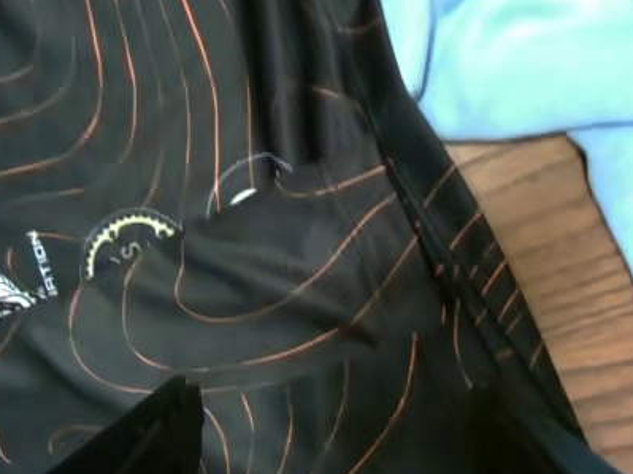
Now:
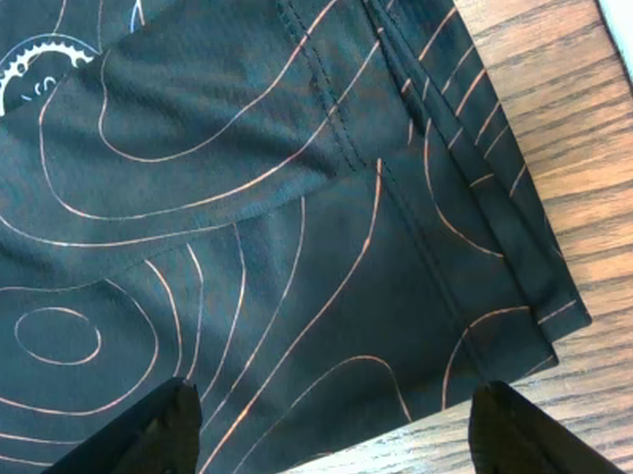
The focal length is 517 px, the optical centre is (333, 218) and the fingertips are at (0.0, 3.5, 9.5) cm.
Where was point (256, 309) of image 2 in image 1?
[300, 459]
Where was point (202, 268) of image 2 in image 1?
[254, 419]
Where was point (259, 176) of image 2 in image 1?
[310, 341]
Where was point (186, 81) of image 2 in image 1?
[252, 258]
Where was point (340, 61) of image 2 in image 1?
[384, 251]
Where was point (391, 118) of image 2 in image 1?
[426, 298]
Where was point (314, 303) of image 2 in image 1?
[353, 455]
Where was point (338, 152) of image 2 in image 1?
[380, 327]
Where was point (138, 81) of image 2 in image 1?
[212, 256]
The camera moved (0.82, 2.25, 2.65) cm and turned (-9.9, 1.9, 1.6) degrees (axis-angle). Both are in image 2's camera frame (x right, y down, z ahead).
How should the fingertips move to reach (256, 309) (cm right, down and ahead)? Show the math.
In image 1: (300, 459)
Lens distortion: small
With the camera's turn undone = (300, 459) rotated by (9.9, -1.9, -1.6) degrees = (290, 359)
Shift in y = 359 - 309 = 50 px
Pixels from centre = 359 - 218 = 141 px
Depth = (focal length · move down - pixels from centre · move ahead) / shift = (517 · 2.25 - 141 · 2.65) / 50 = (1163.25 - 373.65) / 50 = 789.6 / 50 = 15.8 cm
Right of the camera = (x - centre x) · depth / focal length = (256 - 333) · 15.8 / 517 = -2.4 cm
Down from the camera = (y - centre y) · depth / focal length = (309 - 218) · 15.8 / 517 = 2.8 cm
Offset = (right, down, depth) - fingertips = (-2.4, 2.8, 15.8) - (0.0, 3.5, 9.5) = (-2.4, -0.7, 6.3) cm
Between the fingers? no
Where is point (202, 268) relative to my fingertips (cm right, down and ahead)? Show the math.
In image 1: (254, 419)
Lens distortion: small
With the camera's turn undone = (254, 419) rotated by (9.9, -1.9, -1.6) degrees = (245, 325)
Shift in y = 325 - 268 = 57 px
Pixels from centre = 325 - 218 = 107 px
Depth = (focal length · move down - pixels from centre · move ahead) / shift = (517 · 2.25 - 107 · 2.65) / 57 = (1163.25 - 283.55) / 57 = 879.7 / 57 = 15.4 cm
Right of the camera = (x - centre x) · depth / focal length = (202 - 333) · 15.4 / 517 = -3.9 cm
Down from the camera = (y - centre y) · depth / focal length = (268 - 218) · 15.4 / 517 = 1.5 cm
Offset = (right, down, depth) - fingertips = (-3.9, 1.5, 15.4) - (0.0, 3.5, 9.5) = (-3.9, -2.0, 5.9) cm
Between the fingers? no
